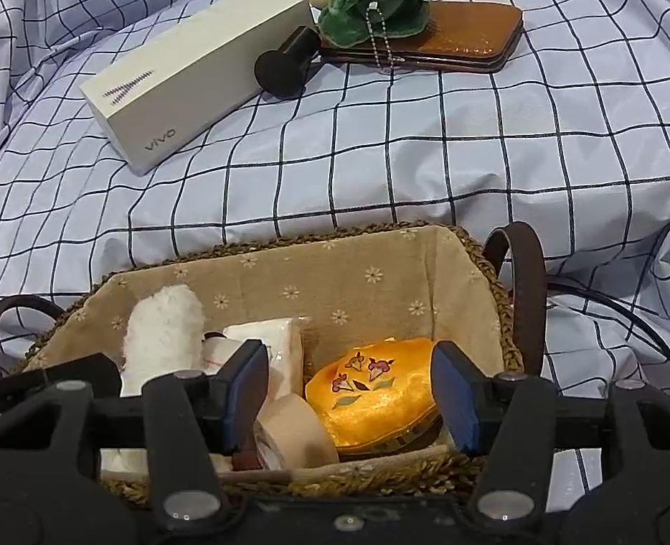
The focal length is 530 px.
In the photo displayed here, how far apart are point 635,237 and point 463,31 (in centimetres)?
18.8

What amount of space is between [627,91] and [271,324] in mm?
268

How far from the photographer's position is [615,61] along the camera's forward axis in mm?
306

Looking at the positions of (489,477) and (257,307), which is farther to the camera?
(257,307)

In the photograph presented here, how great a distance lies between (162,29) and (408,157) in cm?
38.6

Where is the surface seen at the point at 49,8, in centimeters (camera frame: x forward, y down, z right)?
(54.2, -31.8, -36.1)

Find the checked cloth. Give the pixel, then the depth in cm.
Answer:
(481, 151), 29.9 cm

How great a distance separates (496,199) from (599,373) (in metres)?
0.113

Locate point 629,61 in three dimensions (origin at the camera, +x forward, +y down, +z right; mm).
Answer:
(302, -138, 199)

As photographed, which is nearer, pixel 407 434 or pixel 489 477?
pixel 489 477

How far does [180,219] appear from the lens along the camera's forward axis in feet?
1.083

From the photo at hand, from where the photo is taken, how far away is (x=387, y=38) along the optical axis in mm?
344

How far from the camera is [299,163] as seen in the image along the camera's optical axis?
0.331 metres

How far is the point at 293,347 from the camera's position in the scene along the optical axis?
0.296m

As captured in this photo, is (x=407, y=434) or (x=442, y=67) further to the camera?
(x=442, y=67)

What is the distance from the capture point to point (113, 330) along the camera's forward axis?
0.313 meters

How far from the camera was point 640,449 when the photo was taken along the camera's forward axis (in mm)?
65

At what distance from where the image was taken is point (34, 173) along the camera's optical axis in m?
0.429
